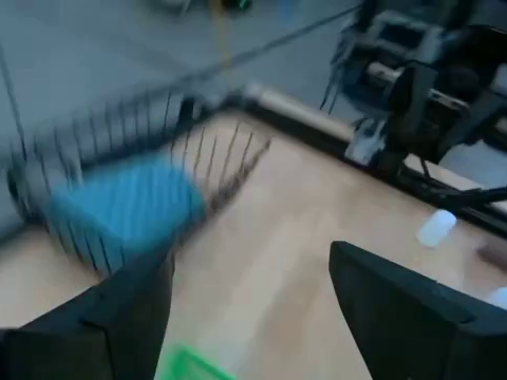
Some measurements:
The gripper needs to line up with the blue patterned cloth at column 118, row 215; what side-to-side move does that take? [inches] Answer in JSON. Count left as positive.
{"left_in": 5.0}
Say the depth of the blue patterned cloth. [inches] Answer in JSON.
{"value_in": 15.3}
